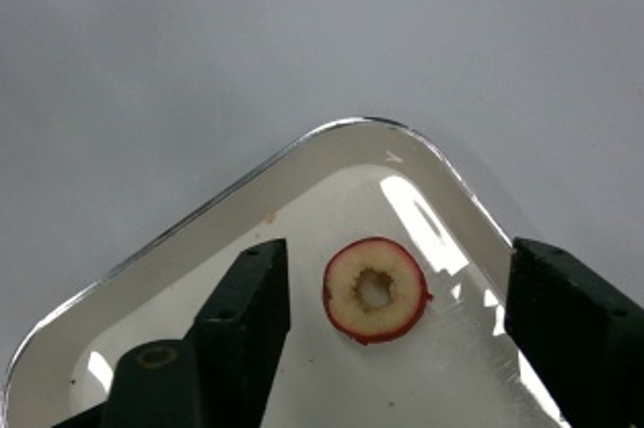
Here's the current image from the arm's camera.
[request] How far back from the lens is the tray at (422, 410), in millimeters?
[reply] 132 mm
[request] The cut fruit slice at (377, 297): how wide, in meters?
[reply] 0.027 m
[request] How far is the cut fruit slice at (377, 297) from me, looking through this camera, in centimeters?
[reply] 12.5 cm
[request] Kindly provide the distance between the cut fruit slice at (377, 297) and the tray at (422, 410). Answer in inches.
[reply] 1.5 in
